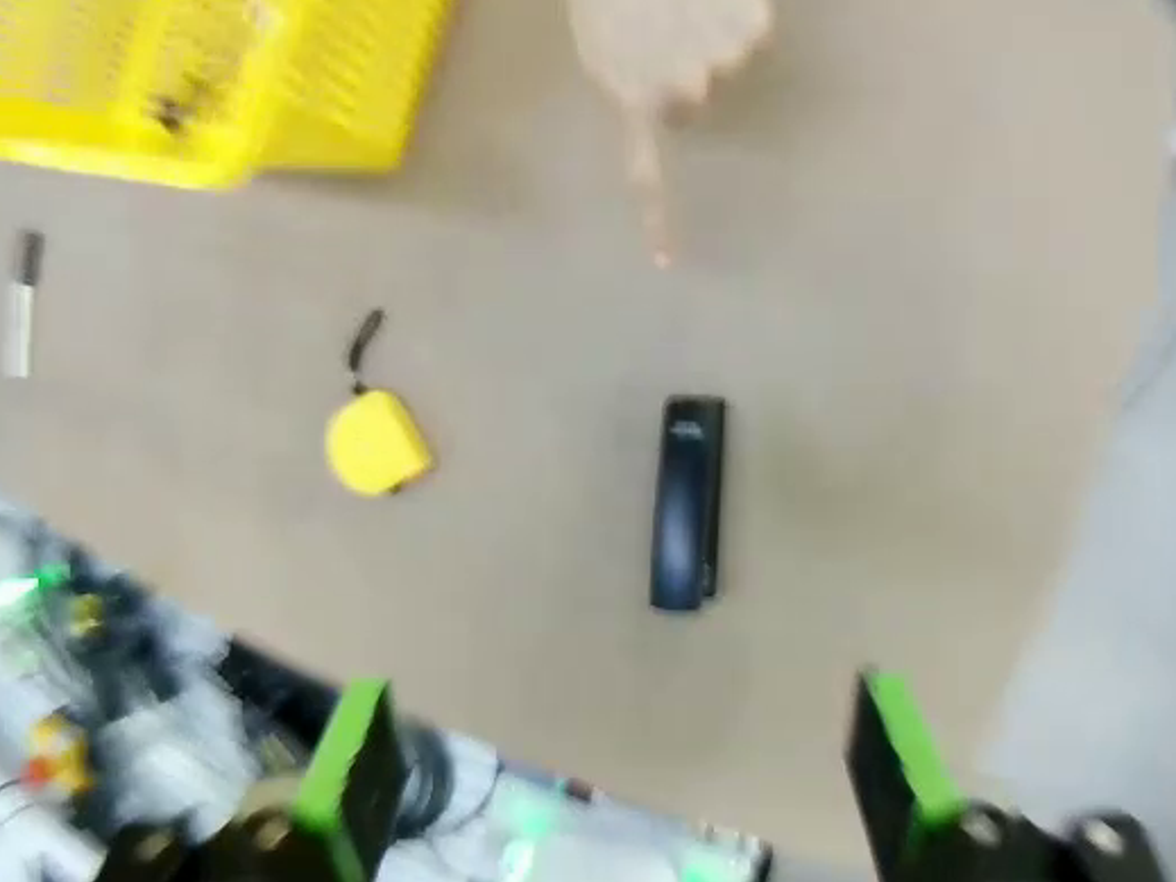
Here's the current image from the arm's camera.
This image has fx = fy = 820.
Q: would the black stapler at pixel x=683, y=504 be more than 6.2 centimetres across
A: no
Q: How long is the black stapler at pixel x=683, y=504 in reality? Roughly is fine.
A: 12 centimetres
